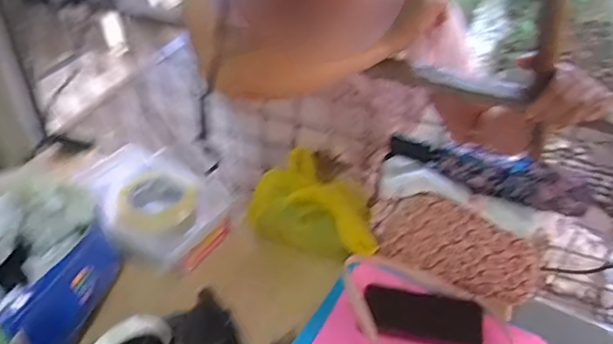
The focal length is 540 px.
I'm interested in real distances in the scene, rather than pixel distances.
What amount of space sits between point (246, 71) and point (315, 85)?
6.61 inches

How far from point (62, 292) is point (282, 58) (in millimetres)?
699

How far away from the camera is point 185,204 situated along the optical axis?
87.3 centimetres

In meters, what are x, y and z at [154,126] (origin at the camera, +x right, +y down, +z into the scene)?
(-0.258, -0.079, 0.968)

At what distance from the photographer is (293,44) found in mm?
1181

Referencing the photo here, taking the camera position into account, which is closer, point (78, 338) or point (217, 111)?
point (78, 338)

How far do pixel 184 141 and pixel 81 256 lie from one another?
0.30 m

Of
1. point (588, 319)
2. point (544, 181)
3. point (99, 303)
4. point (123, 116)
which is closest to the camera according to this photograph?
point (544, 181)

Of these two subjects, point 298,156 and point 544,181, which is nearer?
point 544,181

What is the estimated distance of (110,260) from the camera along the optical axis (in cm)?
77.3

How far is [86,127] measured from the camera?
1.07m

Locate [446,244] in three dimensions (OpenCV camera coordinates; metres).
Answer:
(0.200, 0.104, 0.757)

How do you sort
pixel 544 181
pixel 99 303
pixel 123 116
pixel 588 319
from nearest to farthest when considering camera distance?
pixel 544 181 < pixel 99 303 < pixel 588 319 < pixel 123 116

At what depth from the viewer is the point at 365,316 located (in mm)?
723

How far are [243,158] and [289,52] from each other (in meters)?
0.34

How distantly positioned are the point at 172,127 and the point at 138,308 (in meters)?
0.32

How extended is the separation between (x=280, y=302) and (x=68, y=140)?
0.57 meters

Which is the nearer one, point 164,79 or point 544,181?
point 544,181

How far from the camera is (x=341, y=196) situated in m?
0.80

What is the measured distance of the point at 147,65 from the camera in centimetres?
92.2

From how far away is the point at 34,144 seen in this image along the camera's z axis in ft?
3.57

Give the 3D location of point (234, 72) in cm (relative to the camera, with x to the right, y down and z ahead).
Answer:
(-16.0, -22.9, 126.7)

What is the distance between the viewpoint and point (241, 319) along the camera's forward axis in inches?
30.16
